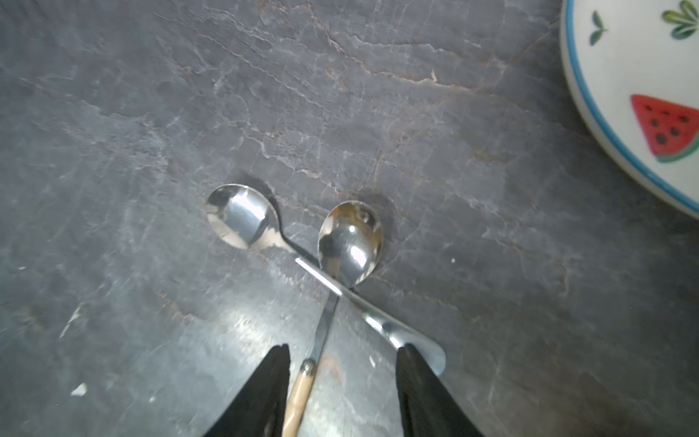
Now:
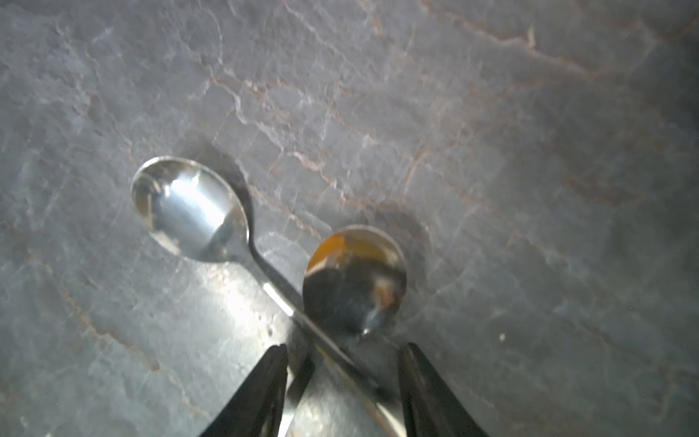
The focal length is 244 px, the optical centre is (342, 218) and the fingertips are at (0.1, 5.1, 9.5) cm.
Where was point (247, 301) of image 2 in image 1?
[283, 271]
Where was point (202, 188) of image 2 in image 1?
[248, 200]
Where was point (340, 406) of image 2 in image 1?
[355, 330]
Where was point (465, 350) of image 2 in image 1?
[431, 274]
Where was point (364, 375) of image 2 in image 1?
[367, 307]
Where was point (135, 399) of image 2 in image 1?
[213, 357]
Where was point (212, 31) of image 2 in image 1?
[241, 107]
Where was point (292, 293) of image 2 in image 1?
[312, 259]
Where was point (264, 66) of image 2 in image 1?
[276, 122]
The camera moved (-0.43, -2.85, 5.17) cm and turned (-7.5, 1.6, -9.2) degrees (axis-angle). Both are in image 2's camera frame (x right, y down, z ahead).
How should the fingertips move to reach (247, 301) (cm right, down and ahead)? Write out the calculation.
Match in image 1: (283, 271)
Lens distortion: small
With the camera's turn undone = (283, 271) rotated by (7.5, -1.6, 9.2) degrees = (272, 228)
Disparity in y = 228 - 301 = -73 px
Pixels from centre = 228 - 218 = 10 px
Depth = (focal length * move down - pixels from centre * move ahead) / disparity = (244 * (-2.85) - 10 * 5.17) / (-73) = (-695.4 - 51.7) / (-73) = -747.1 / (-73) = 10.2 cm
Right of the camera ~ -4.0 cm
Down from the camera ~ 3.2 cm
From the fingertips = (right, down, depth) - fingertips = (-4.0, 3.2, 10.2) - (0.1, 5.1, 9.5) = (-4.1, -1.9, 0.7) cm
Between the fingers? maybe
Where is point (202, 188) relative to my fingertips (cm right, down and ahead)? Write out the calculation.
Match in image 1: (248, 200)
Lens distortion: small
With the camera's turn undone = (248, 200) rotated by (7.5, -1.6, 9.2) degrees = (245, 151)
Disparity in x = 245 - 202 = 43 px
Pixels from centre = 245 - 342 = -97 px
Depth = (focal length * move right - pixels from centre * move ahead) / disparity = (244 * (-0.43) - (-97) * 5.17) / 43 = (-104.92 - (-501.49)) / 43 = 396.57 / 43 = 9.2 cm
Right of the camera = (x - centre x) * depth / focal length = (202 - 342) * 9.2 / 244 = -5.3 cm
Down from the camera = (y - centre y) * depth / focal length = (188 - 218) * 9.2 / 244 = -1.1 cm
From the fingertips = (right, down, depth) - fingertips = (-5.3, -1.1, 9.2) - (0.1, 5.1, 9.5) = (-5.4, -6.2, -0.3) cm
Between the fingers? no
